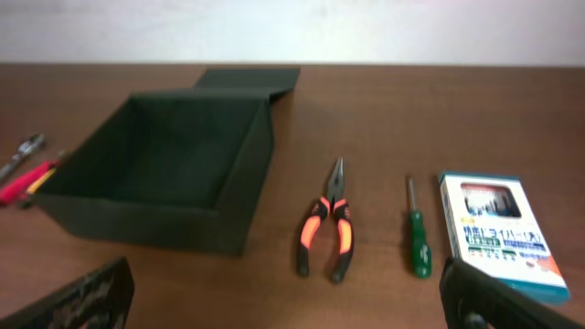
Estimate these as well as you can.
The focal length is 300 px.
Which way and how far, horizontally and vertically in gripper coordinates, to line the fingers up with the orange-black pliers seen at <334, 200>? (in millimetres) Right 49 millimetres, down 107 millimetres.
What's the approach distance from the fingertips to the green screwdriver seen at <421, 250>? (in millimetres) Approximately 146 millimetres.
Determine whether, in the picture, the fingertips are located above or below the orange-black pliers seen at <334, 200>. Below.
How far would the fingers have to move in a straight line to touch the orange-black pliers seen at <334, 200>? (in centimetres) Approximately 24.7 centimetres.
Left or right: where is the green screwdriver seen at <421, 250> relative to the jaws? Right.
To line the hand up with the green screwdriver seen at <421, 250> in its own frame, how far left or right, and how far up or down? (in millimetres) Right 122 millimetres, down 118 millimetres.
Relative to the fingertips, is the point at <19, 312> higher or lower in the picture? Lower.
